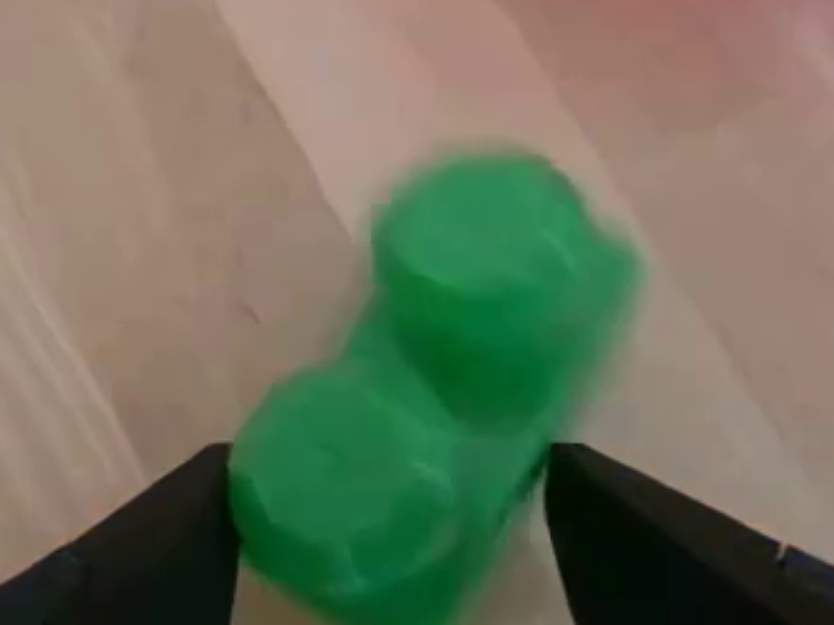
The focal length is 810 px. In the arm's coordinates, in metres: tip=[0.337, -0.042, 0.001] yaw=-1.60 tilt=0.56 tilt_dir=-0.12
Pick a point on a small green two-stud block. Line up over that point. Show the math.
Small green two-stud block: at (424, 434)
Where the gripper would land: (391, 476)
Error right in the picture ≈ 0.001 m
Error up in the picture ≈ 0.004 m
Picture right, in the arm's axes = (cos(yaw), sin(yaw)) = (cos(-1.60), sin(-1.60)) = (-0.029, -1.000)
Picture up, in the arm's axes = (-sin(yaw), cos(yaw)) = (1.000, -0.029)
Move = error right * picture right + error up * picture up = 0.001 * (-0.029, -1.000) + 0.004 * (1.000, -0.029) = (0.004, -0.001) m
Target = tip + move = (0.337, -0.042) + (0.004, -0.001) = (0.341, -0.043) m
Distance to move = sqrt(0.004^2 + (-0.001)^2) = 0.004 m
Lined up to begin with (within 0.02 m)? 0.004 < 0.02, so yes
